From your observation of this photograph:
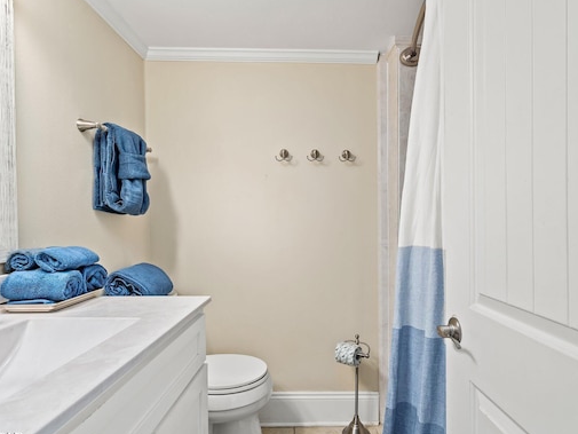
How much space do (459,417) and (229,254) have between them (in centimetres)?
153

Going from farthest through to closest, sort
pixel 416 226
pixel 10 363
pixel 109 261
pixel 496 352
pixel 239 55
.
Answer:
pixel 239 55 → pixel 109 261 → pixel 416 226 → pixel 10 363 → pixel 496 352

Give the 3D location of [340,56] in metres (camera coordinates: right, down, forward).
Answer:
(0.31, -0.97, 2.09)

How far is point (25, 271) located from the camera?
109cm

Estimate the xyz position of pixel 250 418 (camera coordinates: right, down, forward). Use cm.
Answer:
(-19, 98, 172)

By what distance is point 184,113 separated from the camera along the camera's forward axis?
2.14 metres

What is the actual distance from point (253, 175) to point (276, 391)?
4.27 ft

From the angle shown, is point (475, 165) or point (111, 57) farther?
point (111, 57)

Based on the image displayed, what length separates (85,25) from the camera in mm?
1549

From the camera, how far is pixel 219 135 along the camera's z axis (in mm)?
2134

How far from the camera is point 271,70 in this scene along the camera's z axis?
212 centimetres

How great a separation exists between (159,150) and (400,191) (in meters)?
1.42

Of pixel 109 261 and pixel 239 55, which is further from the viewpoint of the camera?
pixel 239 55

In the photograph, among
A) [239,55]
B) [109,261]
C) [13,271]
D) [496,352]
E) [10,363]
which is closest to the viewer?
[496,352]

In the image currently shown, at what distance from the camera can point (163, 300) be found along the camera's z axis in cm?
119

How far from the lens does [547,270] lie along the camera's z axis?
540 millimetres

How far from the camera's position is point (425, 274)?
1.28m

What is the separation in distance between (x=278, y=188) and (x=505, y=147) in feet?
5.07

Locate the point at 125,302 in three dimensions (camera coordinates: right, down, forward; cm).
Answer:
(-54, 28, 119)

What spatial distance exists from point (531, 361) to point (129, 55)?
7.16ft

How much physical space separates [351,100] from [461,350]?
1655mm

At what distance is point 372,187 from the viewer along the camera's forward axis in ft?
6.93

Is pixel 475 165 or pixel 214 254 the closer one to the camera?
pixel 475 165
